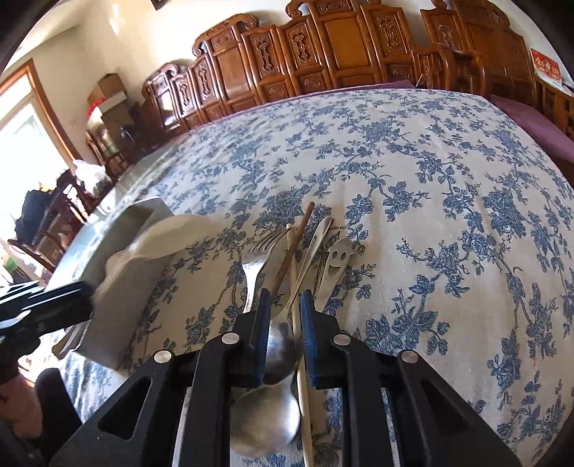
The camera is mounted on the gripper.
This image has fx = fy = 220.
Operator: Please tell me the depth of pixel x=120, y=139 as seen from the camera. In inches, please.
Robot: 54.0 in
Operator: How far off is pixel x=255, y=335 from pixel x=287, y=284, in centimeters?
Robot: 8.1 cm
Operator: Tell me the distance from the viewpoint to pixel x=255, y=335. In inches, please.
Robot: 3.3 in
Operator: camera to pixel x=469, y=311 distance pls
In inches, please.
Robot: 3.9 in
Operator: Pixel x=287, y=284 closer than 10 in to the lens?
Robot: yes
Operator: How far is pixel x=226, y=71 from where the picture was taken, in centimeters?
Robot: 105.5 cm
